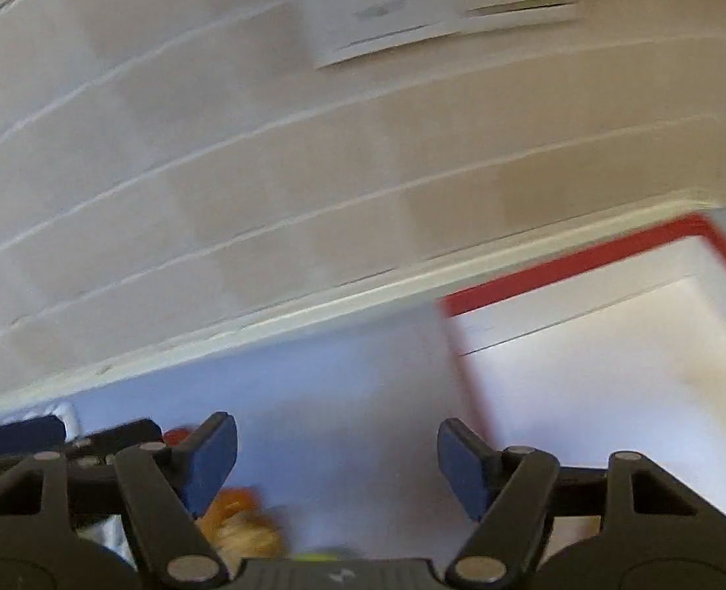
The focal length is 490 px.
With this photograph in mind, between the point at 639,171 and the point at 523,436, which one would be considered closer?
the point at 523,436

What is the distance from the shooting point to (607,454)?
27.8 centimetres

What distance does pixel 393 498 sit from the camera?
30.1 centimetres

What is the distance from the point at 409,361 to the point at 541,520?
300 millimetres

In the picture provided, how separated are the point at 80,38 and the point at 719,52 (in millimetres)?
458

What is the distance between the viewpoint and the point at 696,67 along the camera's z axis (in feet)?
0.96

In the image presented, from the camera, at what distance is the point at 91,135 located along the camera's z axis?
27.0 centimetres

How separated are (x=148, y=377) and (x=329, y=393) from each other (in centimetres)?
17.3

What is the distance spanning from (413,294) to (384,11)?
0.723 ft

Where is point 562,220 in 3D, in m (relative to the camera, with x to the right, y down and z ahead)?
(0.167, -0.063, 0.384)

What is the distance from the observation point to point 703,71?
0.963ft

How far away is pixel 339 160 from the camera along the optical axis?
320 mm

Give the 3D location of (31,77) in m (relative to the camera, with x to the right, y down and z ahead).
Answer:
(-0.203, -0.137, 0.231)

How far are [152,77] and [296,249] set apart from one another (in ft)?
0.54

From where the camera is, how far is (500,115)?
0.31 m

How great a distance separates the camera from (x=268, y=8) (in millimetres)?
240

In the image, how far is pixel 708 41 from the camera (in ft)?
0.90

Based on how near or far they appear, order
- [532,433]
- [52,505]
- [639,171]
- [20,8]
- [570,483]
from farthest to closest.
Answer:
[639,171]
[532,433]
[20,8]
[570,483]
[52,505]

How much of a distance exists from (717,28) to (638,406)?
0.981 feet

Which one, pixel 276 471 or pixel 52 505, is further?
pixel 276 471

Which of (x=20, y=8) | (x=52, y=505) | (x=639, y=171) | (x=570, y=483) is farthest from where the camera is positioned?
(x=639, y=171)

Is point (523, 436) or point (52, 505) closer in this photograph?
point (52, 505)

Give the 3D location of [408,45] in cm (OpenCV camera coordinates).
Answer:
(2.9, -15.1, 26.9)
